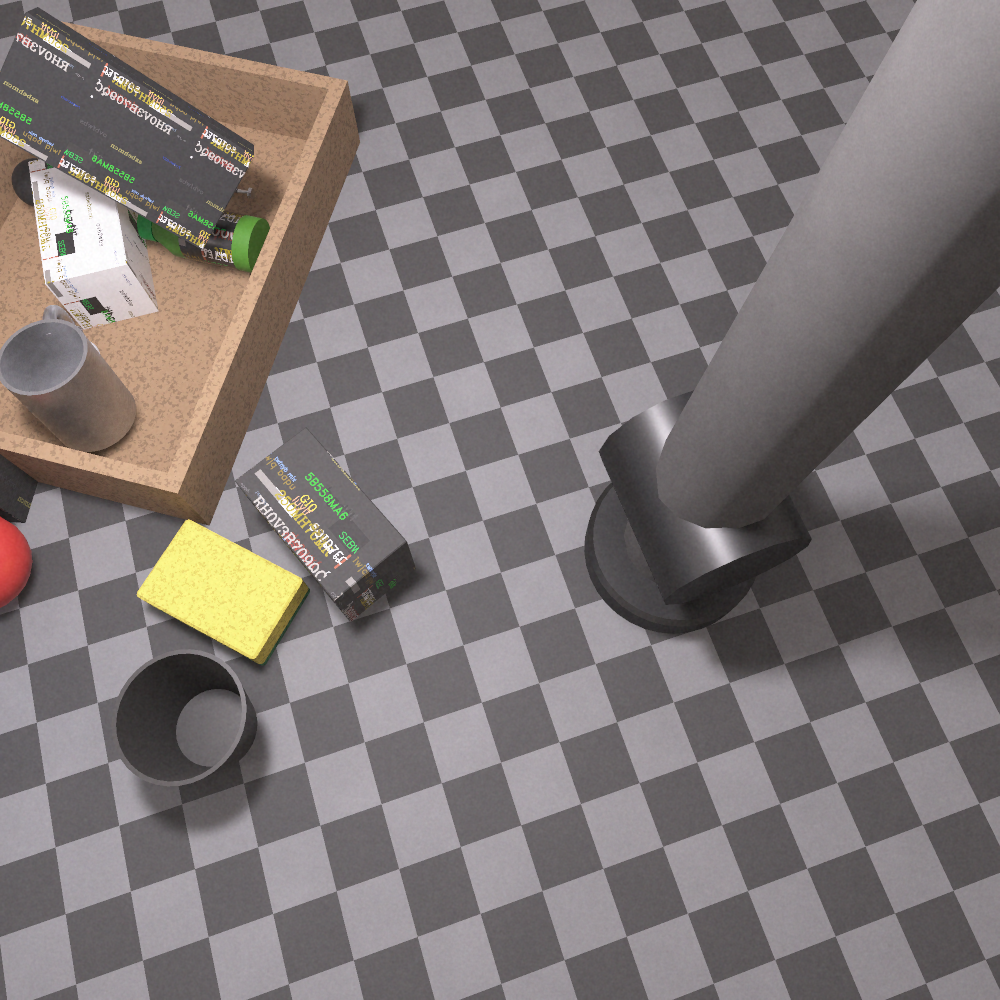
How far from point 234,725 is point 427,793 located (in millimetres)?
152

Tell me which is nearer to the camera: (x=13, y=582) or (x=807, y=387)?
(x=807, y=387)

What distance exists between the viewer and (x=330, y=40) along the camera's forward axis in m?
0.888

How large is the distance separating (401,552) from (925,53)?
467mm

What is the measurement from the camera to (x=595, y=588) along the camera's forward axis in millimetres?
690

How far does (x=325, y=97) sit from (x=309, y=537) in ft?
1.318

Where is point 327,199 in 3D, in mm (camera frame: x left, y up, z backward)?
(156, 272, -795)

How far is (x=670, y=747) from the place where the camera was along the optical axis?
2.144 ft

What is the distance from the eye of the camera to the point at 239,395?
0.708 meters

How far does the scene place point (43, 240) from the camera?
2.352 ft

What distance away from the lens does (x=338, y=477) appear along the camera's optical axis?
2.124ft

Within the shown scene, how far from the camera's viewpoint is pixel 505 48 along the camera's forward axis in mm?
884

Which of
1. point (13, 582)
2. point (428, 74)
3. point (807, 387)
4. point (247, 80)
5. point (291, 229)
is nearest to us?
point (807, 387)

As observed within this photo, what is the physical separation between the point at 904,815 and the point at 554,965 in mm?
273

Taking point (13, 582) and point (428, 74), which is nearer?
point (13, 582)

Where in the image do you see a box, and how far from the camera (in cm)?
[328, 523], 63.5 cm

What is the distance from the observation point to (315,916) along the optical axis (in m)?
0.614

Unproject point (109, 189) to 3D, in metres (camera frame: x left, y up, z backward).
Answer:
(0.302, 0.240, -0.680)
